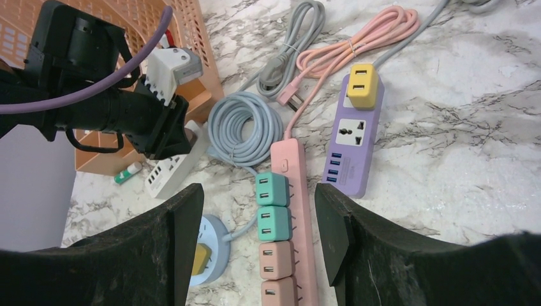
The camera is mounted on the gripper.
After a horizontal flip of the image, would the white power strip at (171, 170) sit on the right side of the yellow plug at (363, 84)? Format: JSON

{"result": "yes"}

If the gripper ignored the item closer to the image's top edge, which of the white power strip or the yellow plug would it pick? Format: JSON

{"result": "the white power strip"}

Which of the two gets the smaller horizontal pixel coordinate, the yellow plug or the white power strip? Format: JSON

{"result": "the white power strip"}

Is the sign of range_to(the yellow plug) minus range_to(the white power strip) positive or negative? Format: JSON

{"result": "negative"}

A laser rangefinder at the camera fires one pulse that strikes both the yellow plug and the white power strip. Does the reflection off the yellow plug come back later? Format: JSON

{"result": "no"}

